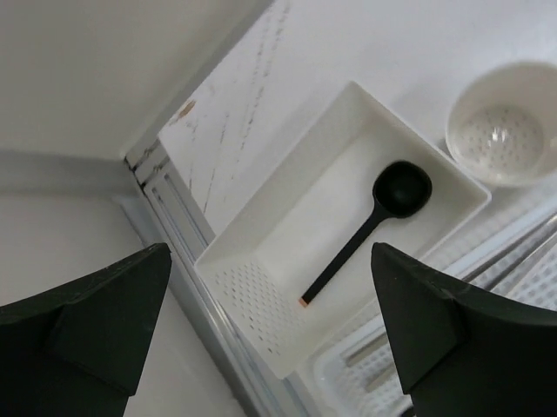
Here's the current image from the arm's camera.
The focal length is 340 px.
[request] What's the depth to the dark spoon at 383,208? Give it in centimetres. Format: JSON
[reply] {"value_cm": 29.4}
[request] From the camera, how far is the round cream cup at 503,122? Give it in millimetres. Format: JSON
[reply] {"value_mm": 274}
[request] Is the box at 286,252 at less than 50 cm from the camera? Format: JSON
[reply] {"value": true}
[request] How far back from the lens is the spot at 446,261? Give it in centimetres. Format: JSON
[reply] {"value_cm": 29.4}
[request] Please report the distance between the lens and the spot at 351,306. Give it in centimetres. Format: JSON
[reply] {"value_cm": 33.2}
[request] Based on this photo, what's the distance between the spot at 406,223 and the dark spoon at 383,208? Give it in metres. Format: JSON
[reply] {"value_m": 0.032}
